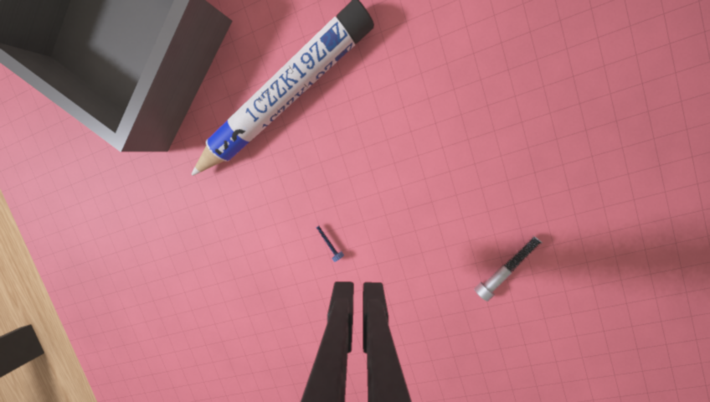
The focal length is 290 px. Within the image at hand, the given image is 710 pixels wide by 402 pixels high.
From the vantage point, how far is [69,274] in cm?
21.3

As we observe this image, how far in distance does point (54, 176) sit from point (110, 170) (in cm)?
4.6

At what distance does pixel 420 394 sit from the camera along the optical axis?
0.181 m

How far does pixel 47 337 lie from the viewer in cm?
109.4

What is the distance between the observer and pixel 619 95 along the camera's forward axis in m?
0.139

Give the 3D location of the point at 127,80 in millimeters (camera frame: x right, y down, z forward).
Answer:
(-137, -72, 177)

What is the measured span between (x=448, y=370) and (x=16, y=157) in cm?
32.1

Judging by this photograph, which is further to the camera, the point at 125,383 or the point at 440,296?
the point at 125,383

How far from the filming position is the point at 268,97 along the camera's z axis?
5.94 inches

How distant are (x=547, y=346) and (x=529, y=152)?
0.354 feet

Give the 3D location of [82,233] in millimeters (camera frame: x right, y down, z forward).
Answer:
(-190, 23, 205)

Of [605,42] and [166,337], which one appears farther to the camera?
[166,337]

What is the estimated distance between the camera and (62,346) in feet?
3.572

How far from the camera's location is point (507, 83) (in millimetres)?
146

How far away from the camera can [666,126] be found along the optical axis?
0.137 metres

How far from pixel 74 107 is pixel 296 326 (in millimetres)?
173

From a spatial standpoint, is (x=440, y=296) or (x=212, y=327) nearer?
(x=440, y=296)
